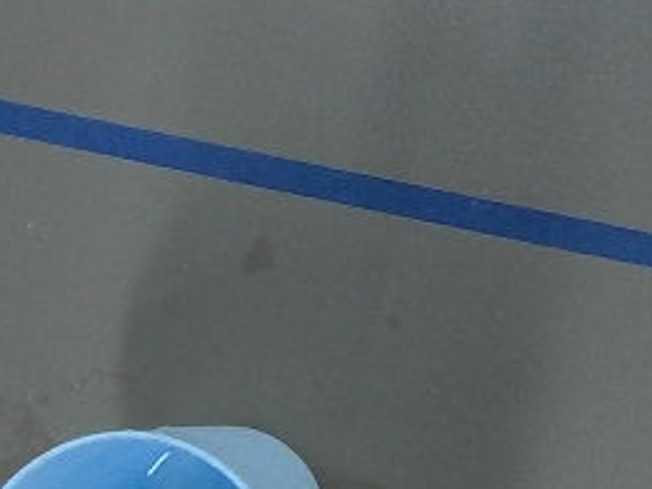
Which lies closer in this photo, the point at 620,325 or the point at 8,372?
the point at 620,325

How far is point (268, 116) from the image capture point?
0.350 meters

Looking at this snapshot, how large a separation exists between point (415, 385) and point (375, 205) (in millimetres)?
54

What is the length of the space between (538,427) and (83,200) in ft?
0.497

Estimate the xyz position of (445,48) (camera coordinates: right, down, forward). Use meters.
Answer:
(0.035, -0.058, 0.339)

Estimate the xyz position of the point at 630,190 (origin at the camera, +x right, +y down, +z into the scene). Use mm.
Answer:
(88, -15, 327)

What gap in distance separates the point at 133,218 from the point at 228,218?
0.029m

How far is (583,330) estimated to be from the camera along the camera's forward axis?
0.330 metres

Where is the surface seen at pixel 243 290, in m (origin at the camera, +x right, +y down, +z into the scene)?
(-0.024, 0.013, 0.351)

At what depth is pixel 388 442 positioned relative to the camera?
1.120ft

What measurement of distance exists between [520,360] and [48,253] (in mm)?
145

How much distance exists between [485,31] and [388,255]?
73 millimetres

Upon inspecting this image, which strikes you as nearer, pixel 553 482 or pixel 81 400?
pixel 553 482

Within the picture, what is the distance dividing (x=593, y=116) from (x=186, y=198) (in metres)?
0.124

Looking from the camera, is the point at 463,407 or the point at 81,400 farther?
the point at 81,400

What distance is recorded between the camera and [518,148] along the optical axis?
0.334 metres

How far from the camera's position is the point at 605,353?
32.8 centimetres

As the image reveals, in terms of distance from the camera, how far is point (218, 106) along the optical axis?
0.353 metres

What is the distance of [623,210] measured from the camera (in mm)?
328

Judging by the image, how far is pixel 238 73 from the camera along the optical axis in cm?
35.2

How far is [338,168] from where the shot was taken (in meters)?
0.346
